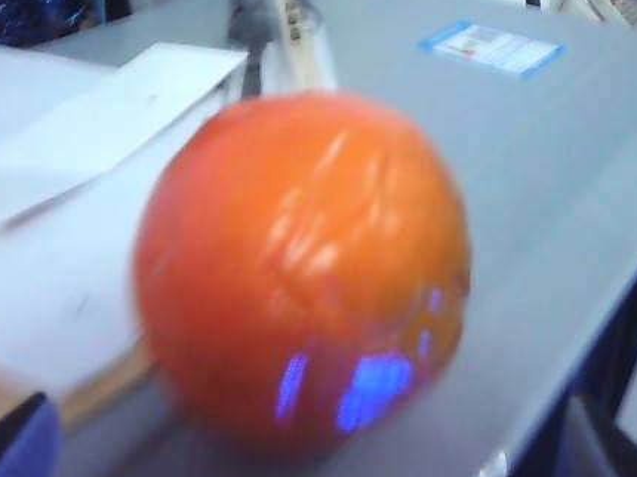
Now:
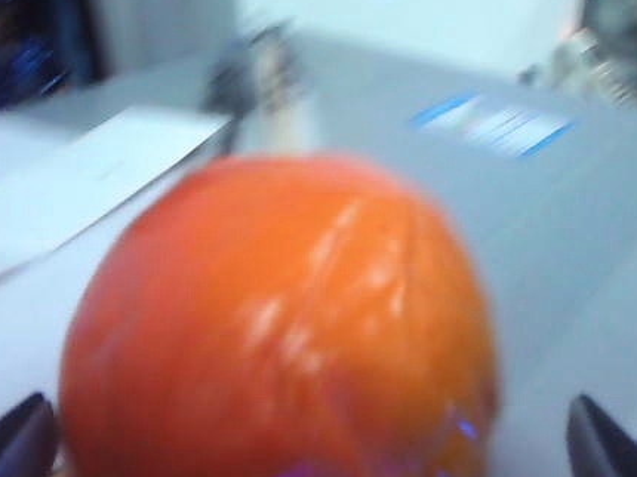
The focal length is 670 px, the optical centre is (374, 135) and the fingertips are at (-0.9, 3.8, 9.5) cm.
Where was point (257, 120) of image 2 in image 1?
[276, 51]
